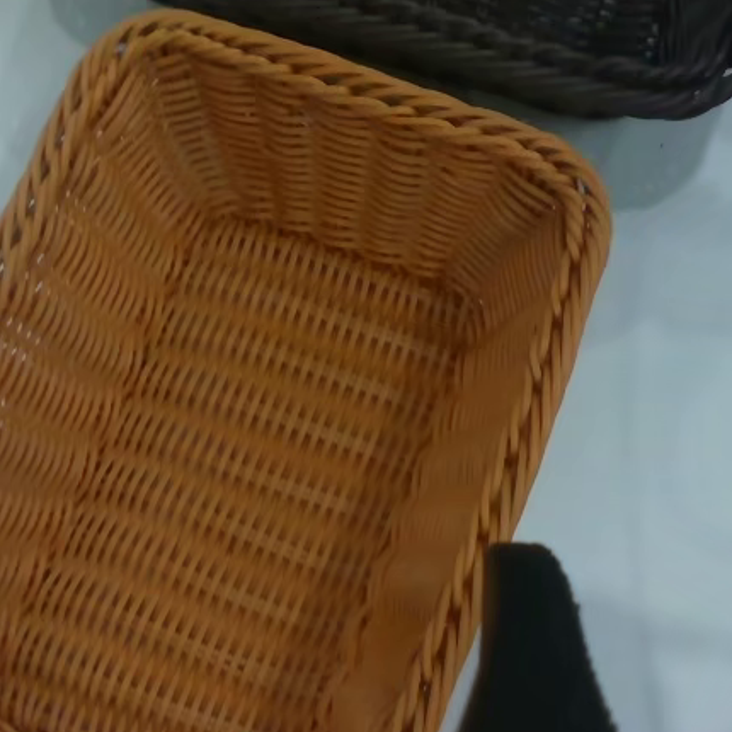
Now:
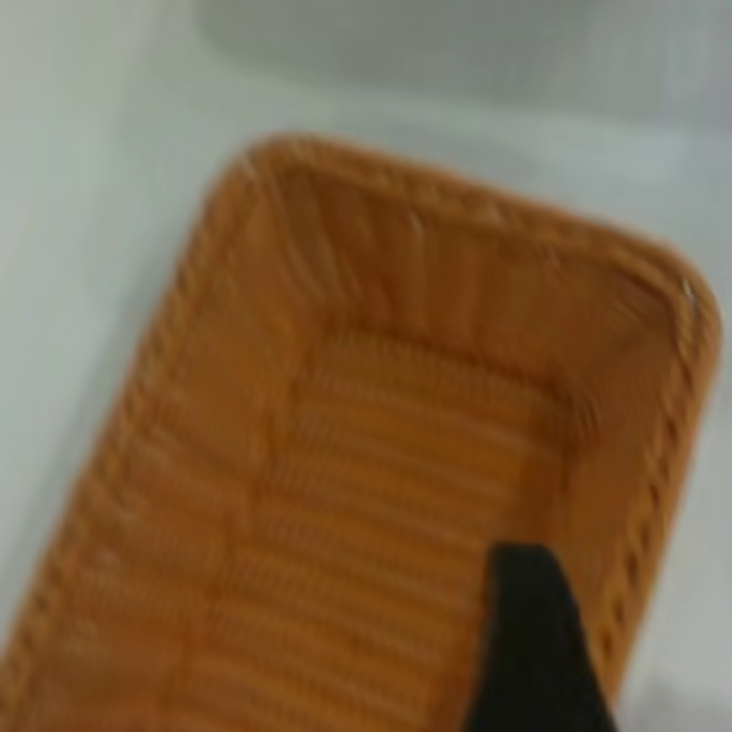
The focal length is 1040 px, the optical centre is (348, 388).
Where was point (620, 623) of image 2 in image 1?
[497, 519]
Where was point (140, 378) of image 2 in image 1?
out of view
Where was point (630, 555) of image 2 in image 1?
[511, 452]
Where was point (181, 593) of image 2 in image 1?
[46, 496]
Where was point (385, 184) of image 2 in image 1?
[267, 61]
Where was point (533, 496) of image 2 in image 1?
[416, 398]
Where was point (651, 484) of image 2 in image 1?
[534, 380]
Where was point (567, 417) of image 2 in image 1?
[452, 319]
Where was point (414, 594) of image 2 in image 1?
[293, 497]
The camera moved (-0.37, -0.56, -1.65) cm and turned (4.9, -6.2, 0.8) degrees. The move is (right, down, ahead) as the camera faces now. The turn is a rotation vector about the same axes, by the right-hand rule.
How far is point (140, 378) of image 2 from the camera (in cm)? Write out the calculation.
Same point in image 1: out of view, so can't triangulate
Estimated depth ≈ 39.0 cm
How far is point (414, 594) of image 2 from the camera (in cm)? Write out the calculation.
Same point in image 1: (293, 497)
Lens distortion: small
Corrected for the turn = (293, 497) rotated by (-4.9, 6.2, -0.8) degrees = (408, 588)
Parallax in x = 408 − 414 = -6 px, too small to triangulate
Estimated depth ≈ 43.2 cm
